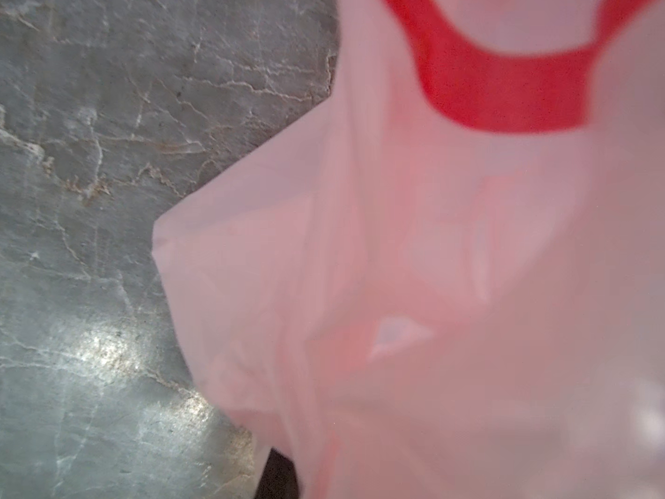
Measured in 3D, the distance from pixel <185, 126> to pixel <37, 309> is 7.6 cm.
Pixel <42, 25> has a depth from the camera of 9.0 cm.
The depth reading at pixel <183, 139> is 10.6 cm.
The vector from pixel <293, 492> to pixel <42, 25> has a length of 14.2 cm.
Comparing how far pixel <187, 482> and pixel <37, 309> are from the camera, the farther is pixel <187, 482>.
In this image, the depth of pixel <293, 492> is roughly 6.6 cm.
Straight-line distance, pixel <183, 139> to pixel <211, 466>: 11.8 cm.
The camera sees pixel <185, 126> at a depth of 10.6 cm.
